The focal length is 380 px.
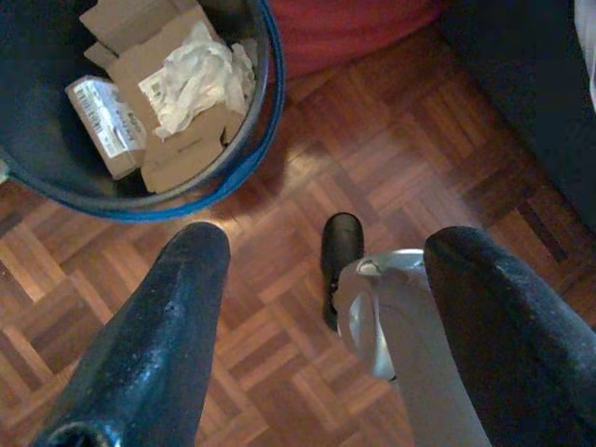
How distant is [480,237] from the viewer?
86 mm

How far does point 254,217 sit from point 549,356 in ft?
1.980

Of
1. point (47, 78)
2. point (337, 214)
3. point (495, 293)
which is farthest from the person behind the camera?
point (337, 214)

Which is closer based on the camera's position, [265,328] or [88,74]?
[88,74]

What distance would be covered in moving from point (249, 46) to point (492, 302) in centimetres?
42.9

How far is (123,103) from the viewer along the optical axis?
0.499 metres

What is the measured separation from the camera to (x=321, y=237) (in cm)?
64.5

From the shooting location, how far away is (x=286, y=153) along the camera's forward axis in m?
0.647

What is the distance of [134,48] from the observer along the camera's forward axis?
48.3 cm

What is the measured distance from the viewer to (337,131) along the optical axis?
25.35 inches

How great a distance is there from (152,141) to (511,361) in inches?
20.07

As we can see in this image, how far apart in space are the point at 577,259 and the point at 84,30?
2.697 feet

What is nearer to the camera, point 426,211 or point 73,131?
point 73,131

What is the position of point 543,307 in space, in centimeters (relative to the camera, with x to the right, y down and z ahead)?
(4.2, 1.5, 6.3)

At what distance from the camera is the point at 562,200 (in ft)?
2.085

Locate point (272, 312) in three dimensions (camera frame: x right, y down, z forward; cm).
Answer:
(-4.2, 15.7, 64.9)

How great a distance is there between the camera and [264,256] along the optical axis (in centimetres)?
65.0

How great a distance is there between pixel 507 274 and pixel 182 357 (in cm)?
6.1

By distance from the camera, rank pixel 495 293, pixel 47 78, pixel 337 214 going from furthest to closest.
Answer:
pixel 337 214 → pixel 47 78 → pixel 495 293

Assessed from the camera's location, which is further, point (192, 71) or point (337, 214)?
point (337, 214)

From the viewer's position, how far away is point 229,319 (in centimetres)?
65.1

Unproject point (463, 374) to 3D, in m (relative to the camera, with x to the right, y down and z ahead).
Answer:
(0.038, 0.035, 0.084)

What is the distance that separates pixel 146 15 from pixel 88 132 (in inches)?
6.57
